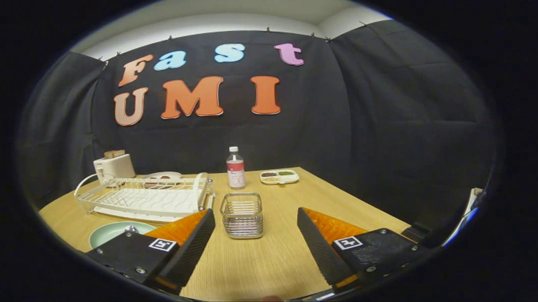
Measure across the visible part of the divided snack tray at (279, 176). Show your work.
Physical size ≈ 16.4 cm
Edge pixels: (259, 177), (298, 176)
Apparent size = √((298 − 259)² + (177 − 176)²) = 39 px
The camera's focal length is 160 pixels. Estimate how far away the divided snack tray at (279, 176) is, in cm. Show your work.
Distance from the camera = focal length × physical size / apparent size = 160 × 16.4 / 39 = 67.3 cm
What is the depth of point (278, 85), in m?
0.835
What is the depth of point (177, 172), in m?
0.835
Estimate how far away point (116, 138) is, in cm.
81.6
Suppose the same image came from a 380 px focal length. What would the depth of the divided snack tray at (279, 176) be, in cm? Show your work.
Distance from the camera = focal length × physical size / apparent size = 380 × 16.4 / 39 = 159.8 cm
